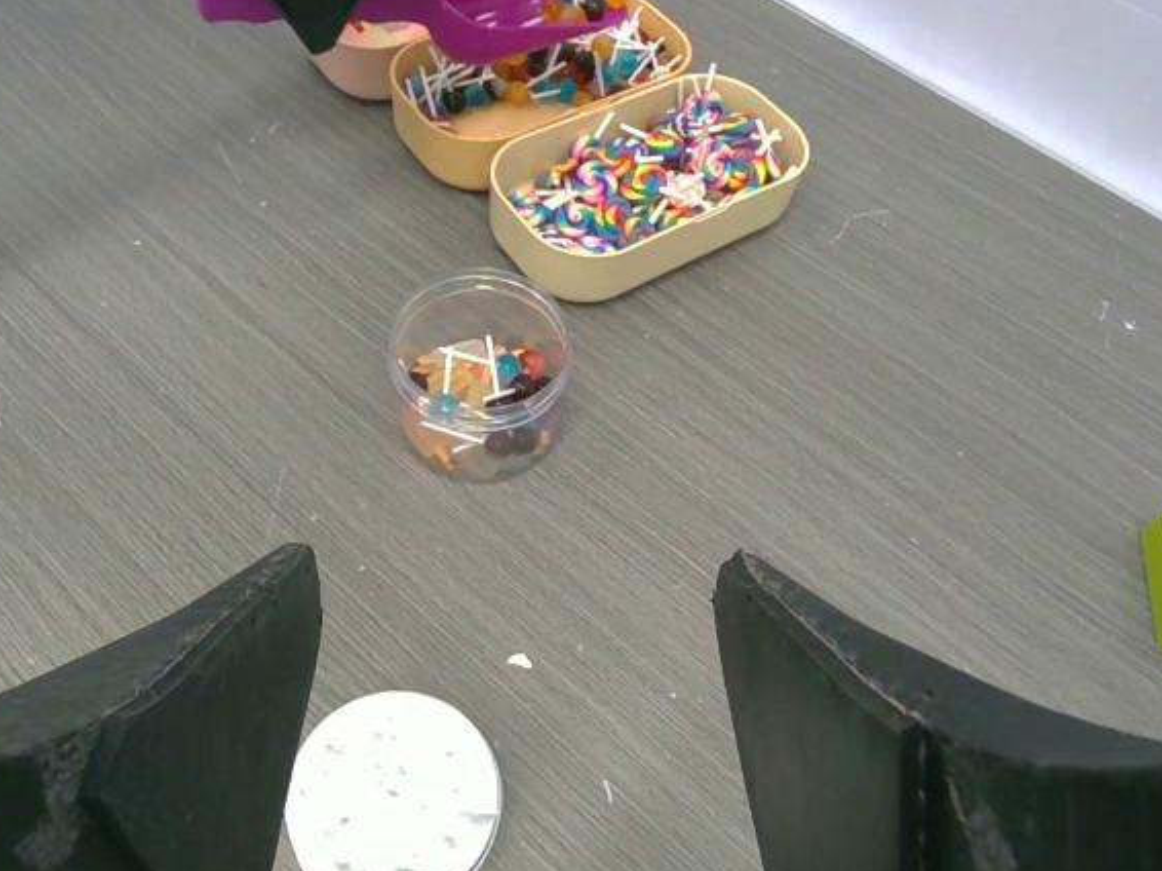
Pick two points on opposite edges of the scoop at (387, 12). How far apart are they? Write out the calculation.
True span ≈ 22.8 cm
Endpoints: (200, 12), (625, 12)
Span in pixels = 625 − 200 = 425 px
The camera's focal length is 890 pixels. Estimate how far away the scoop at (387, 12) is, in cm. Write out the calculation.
Depth = focal length × true span ÷ span in pixels = 890 × 22.8 ÷ 425 = 47.7 cm
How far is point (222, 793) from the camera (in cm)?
10.2
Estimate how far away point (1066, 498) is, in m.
0.455
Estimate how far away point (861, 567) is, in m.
0.424
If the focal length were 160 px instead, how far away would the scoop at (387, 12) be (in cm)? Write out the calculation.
Depth = focal length × true span ÷ span in pixels = 160 × 22.8 ÷ 425 = 8.6 cm
